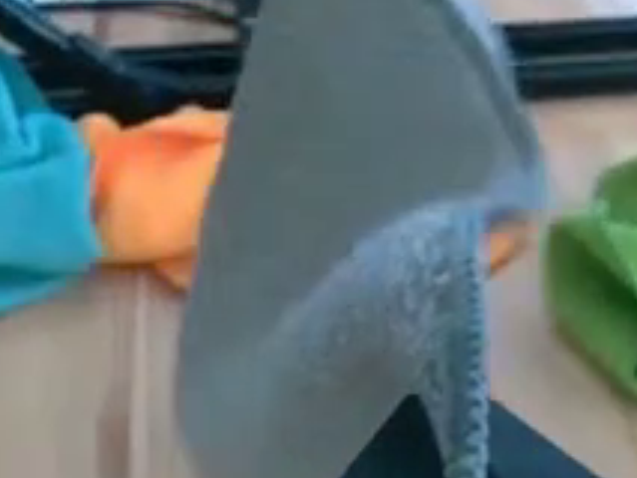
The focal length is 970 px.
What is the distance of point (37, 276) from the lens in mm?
545

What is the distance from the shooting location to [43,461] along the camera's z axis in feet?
1.53

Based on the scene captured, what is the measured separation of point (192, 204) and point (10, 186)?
0.324 feet

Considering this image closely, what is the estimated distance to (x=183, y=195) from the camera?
0.56m

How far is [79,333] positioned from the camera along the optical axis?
1.736ft

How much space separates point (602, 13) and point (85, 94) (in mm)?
426

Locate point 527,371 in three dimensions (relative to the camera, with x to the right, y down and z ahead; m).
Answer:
(0.111, 0.071, 0.508)

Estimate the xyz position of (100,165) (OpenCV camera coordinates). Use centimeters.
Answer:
(-12.7, -4.2, 57.5)

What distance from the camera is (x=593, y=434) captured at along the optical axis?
47.6 cm

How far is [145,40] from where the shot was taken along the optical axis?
2.502 feet

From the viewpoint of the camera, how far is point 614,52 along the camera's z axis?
0.75 metres

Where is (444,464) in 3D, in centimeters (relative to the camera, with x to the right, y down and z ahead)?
(1.1, 2.0, 8.5)

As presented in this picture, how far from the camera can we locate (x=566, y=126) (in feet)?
2.24

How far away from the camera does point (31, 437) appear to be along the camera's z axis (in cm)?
47.6
